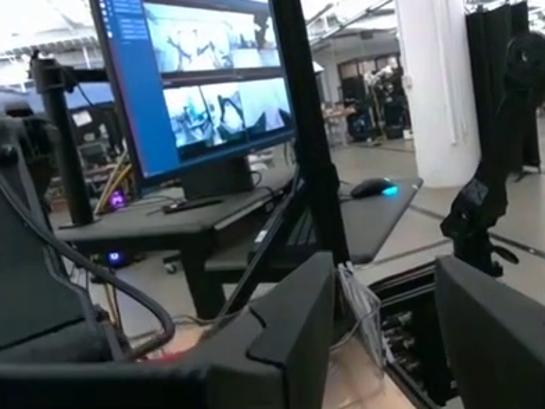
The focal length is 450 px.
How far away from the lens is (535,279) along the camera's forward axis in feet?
7.410

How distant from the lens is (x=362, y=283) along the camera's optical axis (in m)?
0.611

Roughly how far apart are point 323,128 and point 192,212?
20.30 inches

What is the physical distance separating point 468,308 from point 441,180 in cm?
415.0

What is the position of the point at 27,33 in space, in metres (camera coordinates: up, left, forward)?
(1.820, 2.575, 5.168)

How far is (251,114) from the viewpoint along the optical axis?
1.153 m

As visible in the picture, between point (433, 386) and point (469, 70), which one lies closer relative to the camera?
point (433, 386)

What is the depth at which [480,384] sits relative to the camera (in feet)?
0.248

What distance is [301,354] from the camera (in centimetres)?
6.9

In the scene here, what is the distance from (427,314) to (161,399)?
0.705m

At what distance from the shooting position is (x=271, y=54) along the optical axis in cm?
121.9

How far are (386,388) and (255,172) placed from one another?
80.2cm

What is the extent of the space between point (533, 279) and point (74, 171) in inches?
88.60

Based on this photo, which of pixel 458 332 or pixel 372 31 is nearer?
pixel 458 332

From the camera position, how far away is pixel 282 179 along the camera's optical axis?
4.037 ft

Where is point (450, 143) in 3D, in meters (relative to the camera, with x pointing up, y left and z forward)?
(0.541, -1.572, 3.787)

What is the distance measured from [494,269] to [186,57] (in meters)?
0.757

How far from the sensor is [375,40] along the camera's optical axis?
17.145 ft

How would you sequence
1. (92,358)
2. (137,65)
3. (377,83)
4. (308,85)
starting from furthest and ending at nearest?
(377,83)
(137,65)
(308,85)
(92,358)

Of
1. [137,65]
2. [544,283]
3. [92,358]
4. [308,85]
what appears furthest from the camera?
[544,283]

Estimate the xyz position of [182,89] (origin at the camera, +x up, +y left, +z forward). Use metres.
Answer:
(0.245, 0.187, 0.989)

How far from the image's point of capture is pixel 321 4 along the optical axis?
5.157 metres

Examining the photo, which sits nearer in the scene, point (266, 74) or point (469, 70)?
point (266, 74)
